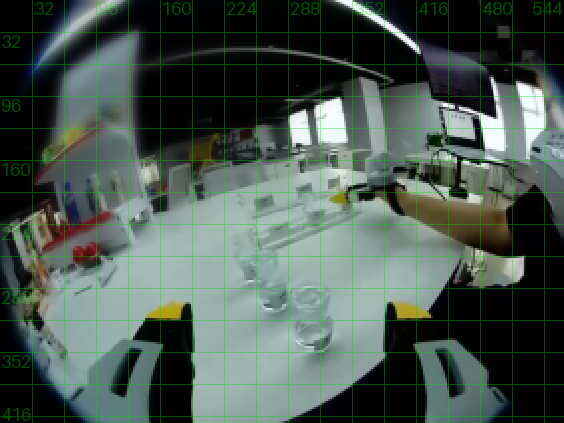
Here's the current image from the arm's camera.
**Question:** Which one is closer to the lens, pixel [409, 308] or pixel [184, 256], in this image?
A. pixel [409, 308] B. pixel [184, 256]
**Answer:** A

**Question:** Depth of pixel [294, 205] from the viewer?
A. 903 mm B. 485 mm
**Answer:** B

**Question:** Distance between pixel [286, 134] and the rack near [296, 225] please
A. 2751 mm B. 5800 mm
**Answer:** B

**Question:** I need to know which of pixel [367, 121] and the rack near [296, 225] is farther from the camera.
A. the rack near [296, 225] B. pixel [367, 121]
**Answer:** B

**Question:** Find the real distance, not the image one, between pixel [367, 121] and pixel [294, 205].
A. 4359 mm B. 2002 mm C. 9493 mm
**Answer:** A

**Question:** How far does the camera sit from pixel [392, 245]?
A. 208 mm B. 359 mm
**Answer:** B

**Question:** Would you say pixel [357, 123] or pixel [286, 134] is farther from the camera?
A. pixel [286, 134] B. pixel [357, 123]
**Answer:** A

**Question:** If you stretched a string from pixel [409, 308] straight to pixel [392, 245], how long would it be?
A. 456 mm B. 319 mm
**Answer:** B

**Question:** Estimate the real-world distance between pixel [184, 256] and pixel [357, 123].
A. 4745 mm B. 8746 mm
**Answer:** A

